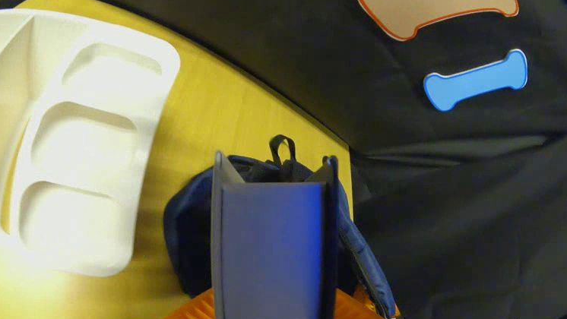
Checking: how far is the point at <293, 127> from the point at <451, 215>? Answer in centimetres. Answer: About 56 centimetres
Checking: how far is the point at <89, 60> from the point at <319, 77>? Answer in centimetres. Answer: About 43 centimetres
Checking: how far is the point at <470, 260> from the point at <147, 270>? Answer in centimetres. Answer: About 102 centimetres
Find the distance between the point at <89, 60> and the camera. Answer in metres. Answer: About 0.14 metres
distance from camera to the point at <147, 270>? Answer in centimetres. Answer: About 28 centimetres
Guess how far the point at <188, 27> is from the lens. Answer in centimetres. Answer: About 39 centimetres
